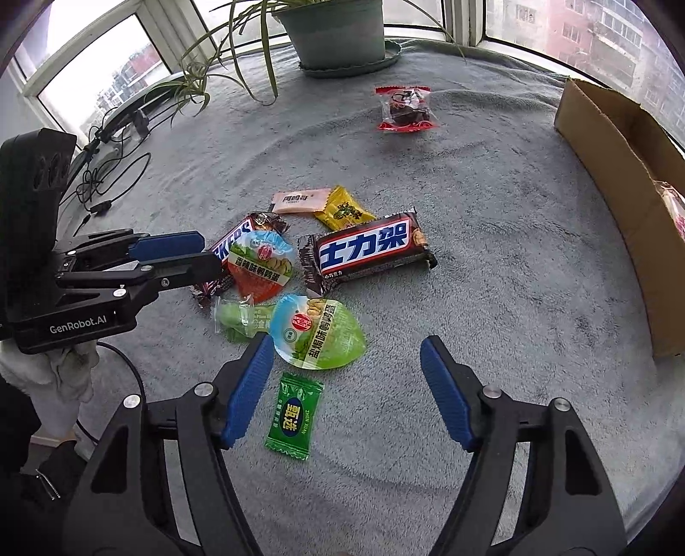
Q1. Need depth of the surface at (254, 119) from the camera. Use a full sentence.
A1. The depth at the surface at (254, 119) is 266mm.

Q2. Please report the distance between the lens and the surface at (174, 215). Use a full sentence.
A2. From where the picture was taken, the surface at (174, 215) is about 222mm away.

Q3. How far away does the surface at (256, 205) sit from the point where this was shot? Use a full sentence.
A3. The estimated depth of the surface at (256, 205) from the camera is 197mm.

